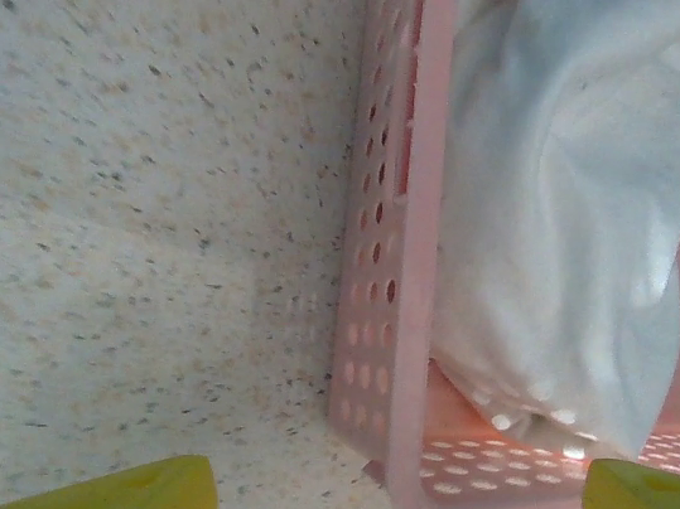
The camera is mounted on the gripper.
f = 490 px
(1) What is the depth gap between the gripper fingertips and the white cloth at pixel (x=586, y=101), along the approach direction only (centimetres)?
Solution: ~11.7cm
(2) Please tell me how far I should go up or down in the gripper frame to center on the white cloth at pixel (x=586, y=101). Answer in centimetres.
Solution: up 5.8cm
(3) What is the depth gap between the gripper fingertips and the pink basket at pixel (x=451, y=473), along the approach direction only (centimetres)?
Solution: ~5.8cm
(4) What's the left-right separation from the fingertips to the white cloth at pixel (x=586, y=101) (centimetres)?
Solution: right 6.4cm
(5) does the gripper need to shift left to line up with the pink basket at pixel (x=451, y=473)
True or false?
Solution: false
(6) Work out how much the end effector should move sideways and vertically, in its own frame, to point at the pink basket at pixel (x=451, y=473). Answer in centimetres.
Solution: right 1.9cm, down 5.8cm
